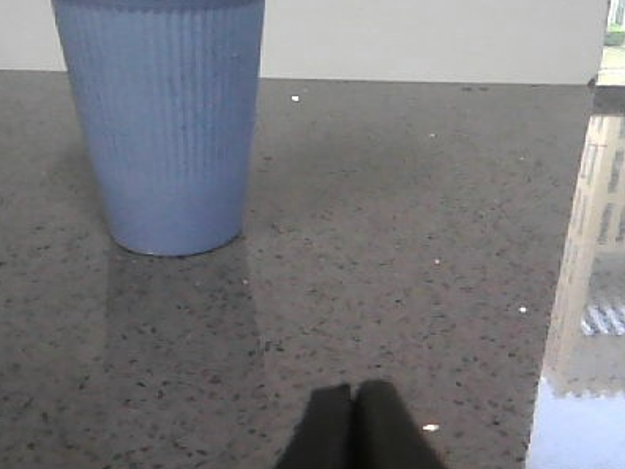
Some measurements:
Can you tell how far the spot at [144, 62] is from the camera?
Roughly 11 inches

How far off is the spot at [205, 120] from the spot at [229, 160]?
Roughly 1 inch

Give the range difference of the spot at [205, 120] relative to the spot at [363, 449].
Roughly 8 inches

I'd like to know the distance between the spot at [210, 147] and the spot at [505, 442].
Roughly 6 inches

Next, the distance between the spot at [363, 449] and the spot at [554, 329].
Roughly 8 inches

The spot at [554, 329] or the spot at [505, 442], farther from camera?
The spot at [554, 329]

